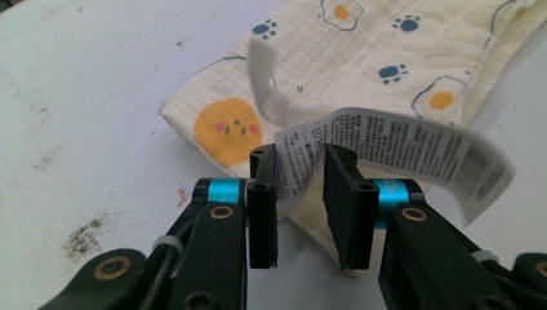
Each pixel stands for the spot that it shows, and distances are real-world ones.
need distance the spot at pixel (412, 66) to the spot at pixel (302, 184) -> Around 10.9 centimetres
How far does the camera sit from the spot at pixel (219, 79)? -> Around 16.4 centimetres
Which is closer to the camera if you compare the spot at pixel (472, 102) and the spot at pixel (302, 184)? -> The spot at pixel (302, 184)
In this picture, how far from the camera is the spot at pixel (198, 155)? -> Around 16.4 centimetres
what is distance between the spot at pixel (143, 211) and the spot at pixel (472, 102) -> Around 18.7 centimetres
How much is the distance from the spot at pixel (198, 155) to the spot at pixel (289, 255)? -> Around 7.8 centimetres
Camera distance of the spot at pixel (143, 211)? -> Around 15.1 centimetres
